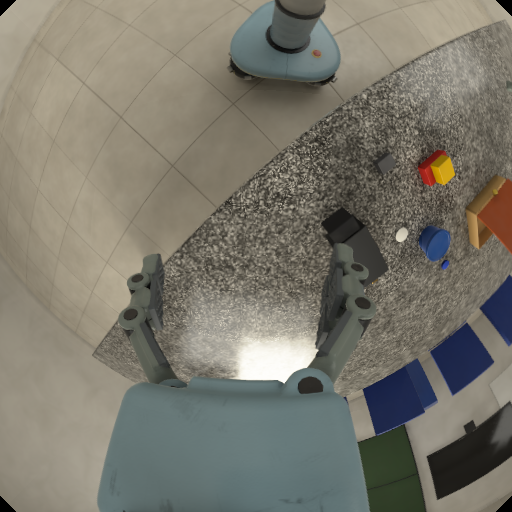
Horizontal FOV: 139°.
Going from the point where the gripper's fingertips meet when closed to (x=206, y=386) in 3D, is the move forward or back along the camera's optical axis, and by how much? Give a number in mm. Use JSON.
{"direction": "back", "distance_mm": 93}

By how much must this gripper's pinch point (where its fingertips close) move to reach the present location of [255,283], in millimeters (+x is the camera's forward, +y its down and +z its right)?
(381, 61, 7)

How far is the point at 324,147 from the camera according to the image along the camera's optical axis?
36.3cm

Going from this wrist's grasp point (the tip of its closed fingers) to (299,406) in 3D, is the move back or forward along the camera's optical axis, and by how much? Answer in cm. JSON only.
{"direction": "back", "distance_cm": 10.1}

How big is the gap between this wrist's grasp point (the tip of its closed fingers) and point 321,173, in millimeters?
331

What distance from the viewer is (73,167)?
1.033 meters

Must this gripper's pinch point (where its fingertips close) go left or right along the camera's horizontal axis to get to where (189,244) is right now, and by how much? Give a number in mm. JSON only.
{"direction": "left", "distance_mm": 145}

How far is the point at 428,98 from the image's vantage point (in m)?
0.274

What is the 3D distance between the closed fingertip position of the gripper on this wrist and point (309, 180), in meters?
0.321

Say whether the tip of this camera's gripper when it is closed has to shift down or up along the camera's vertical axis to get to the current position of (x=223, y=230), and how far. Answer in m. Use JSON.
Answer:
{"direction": "up", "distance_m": 0.063}

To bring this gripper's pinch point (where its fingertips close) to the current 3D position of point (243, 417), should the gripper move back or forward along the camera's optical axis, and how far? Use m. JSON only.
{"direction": "back", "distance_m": 0.104}

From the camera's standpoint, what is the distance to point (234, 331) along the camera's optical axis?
0.622 metres

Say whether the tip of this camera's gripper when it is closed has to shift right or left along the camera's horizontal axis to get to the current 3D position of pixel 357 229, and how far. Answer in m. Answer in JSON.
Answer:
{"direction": "right", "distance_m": 0.190}

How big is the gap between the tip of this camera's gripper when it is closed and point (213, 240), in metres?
0.335

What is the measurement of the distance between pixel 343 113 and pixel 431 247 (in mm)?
391

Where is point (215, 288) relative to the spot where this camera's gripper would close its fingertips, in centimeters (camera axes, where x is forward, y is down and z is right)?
(39.0, 7.6, -9.7)

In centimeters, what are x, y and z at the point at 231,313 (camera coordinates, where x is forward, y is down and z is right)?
(58.1, 16.3, -6.9)

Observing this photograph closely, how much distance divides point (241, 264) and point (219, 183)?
2.691 feet

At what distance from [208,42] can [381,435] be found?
4.774 m

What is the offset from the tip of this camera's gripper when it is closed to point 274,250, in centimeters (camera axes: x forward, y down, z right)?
(33.4, -2.0, 5.0)
